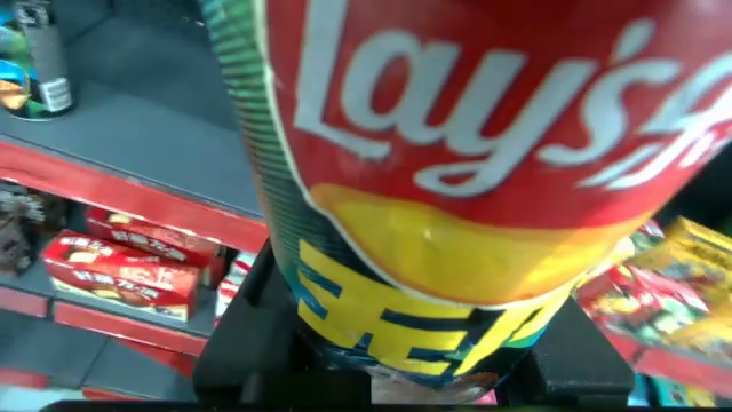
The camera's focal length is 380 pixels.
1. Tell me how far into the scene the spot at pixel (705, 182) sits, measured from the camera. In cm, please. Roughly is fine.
Approximately 64 centimetres.
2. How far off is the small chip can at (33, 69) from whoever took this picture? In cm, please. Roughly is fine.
Approximately 38 centimetres.
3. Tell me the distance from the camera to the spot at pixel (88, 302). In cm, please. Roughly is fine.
Approximately 68 centimetres.
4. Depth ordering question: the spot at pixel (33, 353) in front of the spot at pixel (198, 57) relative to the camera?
No.
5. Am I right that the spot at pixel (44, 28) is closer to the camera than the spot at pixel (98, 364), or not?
Yes.
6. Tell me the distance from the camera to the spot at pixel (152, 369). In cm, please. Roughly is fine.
Approximately 100 centimetres.
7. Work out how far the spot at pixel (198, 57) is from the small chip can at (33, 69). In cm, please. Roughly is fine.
Approximately 22 centimetres.
